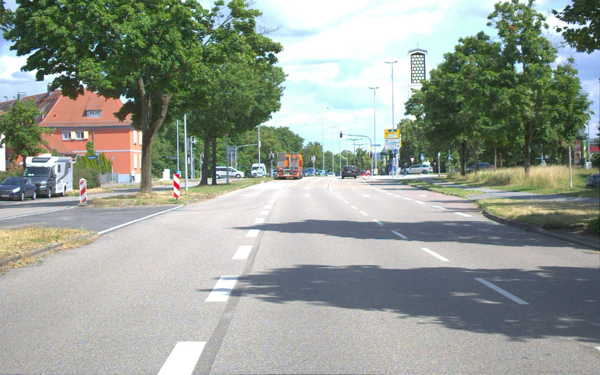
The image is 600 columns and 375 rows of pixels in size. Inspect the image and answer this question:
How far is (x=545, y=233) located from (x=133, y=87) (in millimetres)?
26350

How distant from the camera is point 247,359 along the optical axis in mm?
8958

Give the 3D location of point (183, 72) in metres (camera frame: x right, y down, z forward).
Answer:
(-5.92, -5.75, 55.39)

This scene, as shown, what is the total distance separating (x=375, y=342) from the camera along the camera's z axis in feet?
32.5

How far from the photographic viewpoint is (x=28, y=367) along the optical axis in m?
8.67

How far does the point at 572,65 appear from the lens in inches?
2886

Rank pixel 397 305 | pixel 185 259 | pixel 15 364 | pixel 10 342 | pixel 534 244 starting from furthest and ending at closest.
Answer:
1. pixel 534 244
2. pixel 185 259
3. pixel 397 305
4. pixel 10 342
5. pixel 15 364

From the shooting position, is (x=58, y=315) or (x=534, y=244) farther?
(x=534, y=244)

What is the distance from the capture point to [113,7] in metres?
48.9

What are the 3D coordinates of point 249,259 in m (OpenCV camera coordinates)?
(-0.86, 1.33, 18.91)

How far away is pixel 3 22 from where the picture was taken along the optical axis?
19.4m

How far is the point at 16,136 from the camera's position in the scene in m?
77.4

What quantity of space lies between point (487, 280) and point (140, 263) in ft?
19.6

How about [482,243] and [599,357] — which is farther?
[482,243]

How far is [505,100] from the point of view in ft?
250

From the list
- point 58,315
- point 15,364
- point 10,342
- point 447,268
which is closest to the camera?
point 15,364

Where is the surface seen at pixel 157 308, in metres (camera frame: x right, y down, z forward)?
(-1.60, 1.41, 12.22)

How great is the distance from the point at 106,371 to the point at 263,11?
146 feet

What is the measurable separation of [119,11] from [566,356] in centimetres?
4118

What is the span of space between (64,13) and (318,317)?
3882cm

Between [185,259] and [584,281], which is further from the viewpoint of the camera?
[185,259]

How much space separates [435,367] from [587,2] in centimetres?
1715

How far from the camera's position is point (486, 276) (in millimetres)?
16219
